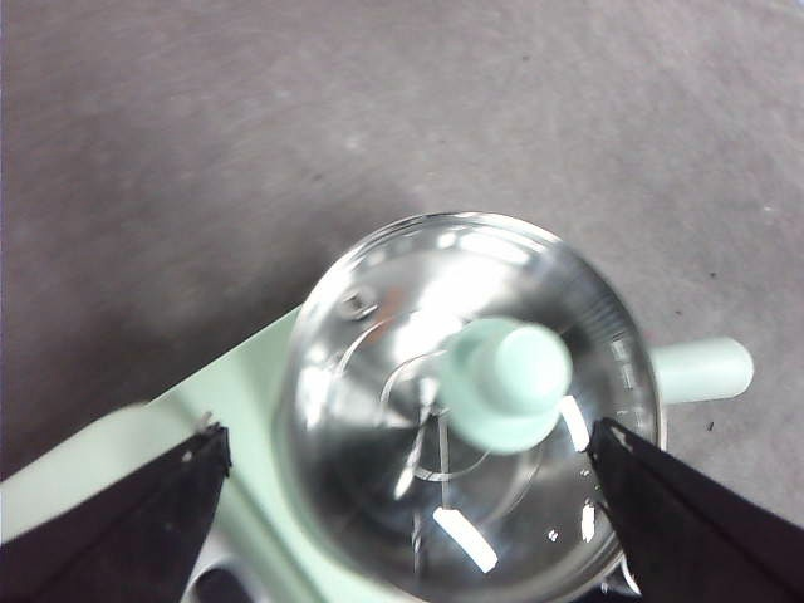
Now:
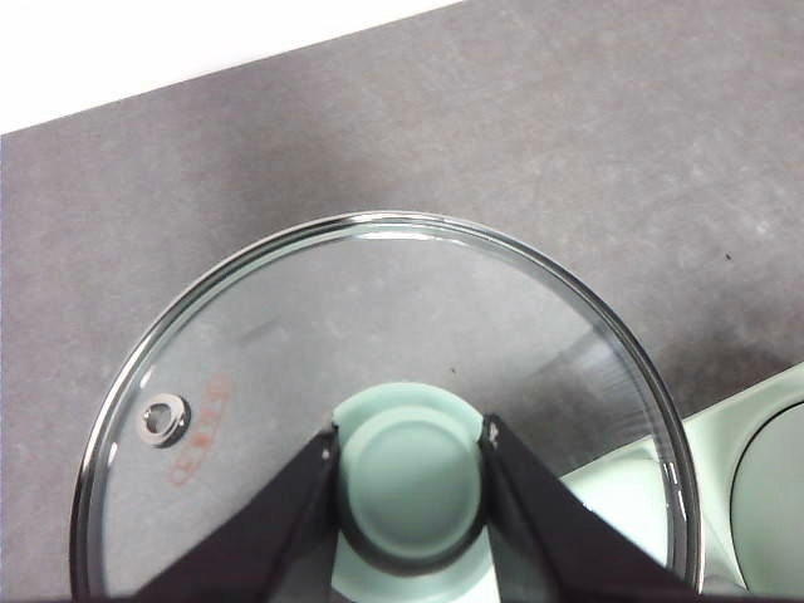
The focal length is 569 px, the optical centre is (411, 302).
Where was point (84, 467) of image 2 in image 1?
moved
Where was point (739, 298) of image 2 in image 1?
[330, 217]
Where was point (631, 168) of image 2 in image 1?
[206, 96]
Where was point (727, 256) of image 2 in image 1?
[316, 177]
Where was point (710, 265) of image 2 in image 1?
[298, 188]
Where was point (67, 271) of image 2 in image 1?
out of view
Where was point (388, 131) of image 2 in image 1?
out of view
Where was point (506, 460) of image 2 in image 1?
on the gripper
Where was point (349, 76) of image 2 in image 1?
out of view
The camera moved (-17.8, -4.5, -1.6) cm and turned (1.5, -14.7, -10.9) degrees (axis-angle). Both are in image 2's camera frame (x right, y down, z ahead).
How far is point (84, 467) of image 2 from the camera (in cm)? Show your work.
Same point in image 1: it moved, so can't triangulate
Estimated depth ~ 13.8 cm
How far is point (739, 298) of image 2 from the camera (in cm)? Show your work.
Same point in image 1: (330, 217)
Lens distortion: small
Without the rotation = (330, 217) rotated by (-1.5, 14.7, 10.9) degrees = (492, 232)
Disparity in x = 492 - 739 = -247 px
Pixels from centre = 492 - 411 = 81 px
Depth = (focal length * move right - pixels from centre * move ahead) / disparity = (569 * (-17.8) - 81 * (-1.6)) / (-247) = (-10128.2 - (-129.6)) / (-247) = -9998.6 / (-247) = 40.5 cm
